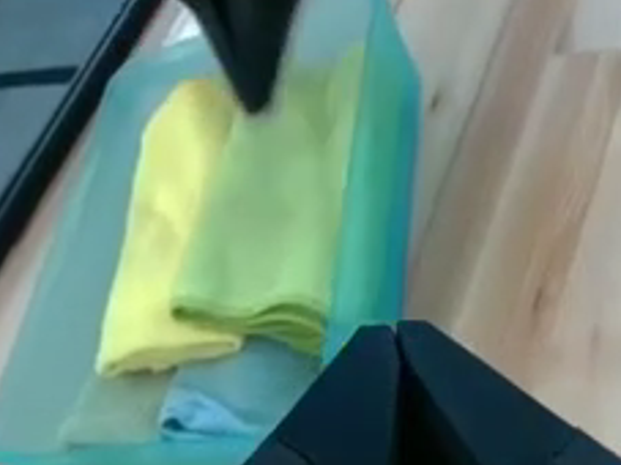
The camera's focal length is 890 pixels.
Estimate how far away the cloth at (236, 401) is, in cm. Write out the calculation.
Actual size ~ 3.5 cm
Edges: (235, 357), (238, 436)
Size in the image = sqrt((238 - 235)**2 + (436 - 357)**2) = 79 px
Depth = focal length * actual size / size in the image = 890 * 3.5 / 79 = 39.4 cm
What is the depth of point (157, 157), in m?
0.473
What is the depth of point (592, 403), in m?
0.337
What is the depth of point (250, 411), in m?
0.368
